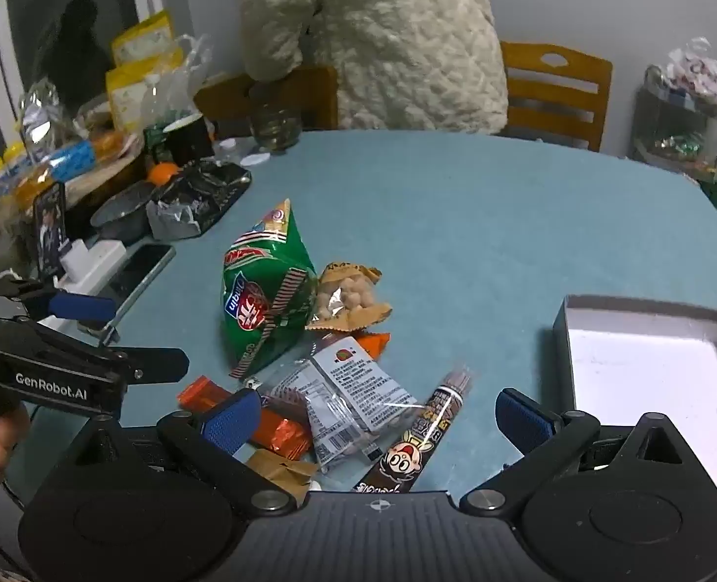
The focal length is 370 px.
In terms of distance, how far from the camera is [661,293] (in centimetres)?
27.2

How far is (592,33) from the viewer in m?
0.841

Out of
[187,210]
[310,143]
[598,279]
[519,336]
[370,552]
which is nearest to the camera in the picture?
[370,552]

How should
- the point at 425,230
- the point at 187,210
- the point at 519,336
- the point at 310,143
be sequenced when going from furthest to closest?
the point at 310,143
the point at 187,210
the point at 425,230
the point at 519,336

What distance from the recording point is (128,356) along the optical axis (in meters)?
0.148

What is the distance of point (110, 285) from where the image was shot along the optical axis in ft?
1.311

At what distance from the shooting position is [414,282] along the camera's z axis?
335 millimetres

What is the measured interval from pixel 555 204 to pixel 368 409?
360mm

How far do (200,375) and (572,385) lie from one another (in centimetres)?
28.7

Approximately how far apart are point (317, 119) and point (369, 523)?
2.617ft

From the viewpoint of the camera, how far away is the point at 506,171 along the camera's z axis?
0.482 metres

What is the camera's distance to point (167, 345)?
32.1 cm

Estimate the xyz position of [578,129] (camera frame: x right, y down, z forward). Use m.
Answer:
(0.752, -0.574, 1.007)

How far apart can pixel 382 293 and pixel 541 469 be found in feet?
0.892

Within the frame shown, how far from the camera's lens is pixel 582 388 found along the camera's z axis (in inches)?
8.65

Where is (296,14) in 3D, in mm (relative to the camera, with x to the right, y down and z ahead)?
(-131, -543, 556)

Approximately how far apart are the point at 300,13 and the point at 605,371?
0.758 meters

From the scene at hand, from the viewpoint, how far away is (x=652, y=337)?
0.757ft

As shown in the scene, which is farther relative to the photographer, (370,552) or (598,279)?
(598,279)

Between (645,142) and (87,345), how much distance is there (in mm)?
1542

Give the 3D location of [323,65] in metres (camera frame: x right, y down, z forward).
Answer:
(-0.080, -0.472, 0.654)

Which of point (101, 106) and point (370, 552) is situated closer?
point (370, 552)

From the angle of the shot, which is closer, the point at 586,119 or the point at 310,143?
the point at 310,143
